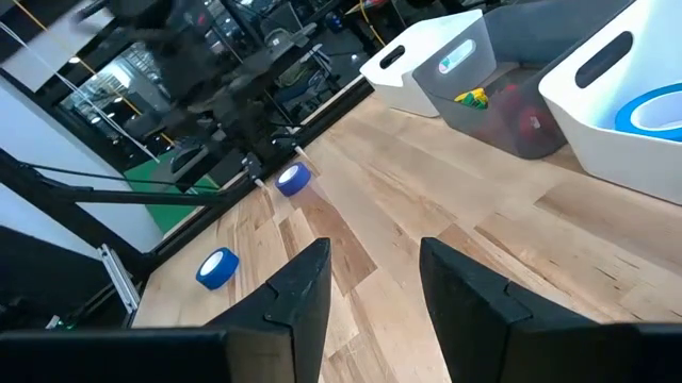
In camera coordinates, the blue tape roll located at (218, 266) has a depth of 49.7 cm.
Between the white bin located at (616, 72) and the grey bin located at (538, 30), the more distant from the lens is the grey bin.
The physical width of the blue tape roll located at (218, 266) comes out to 5.9 cm.
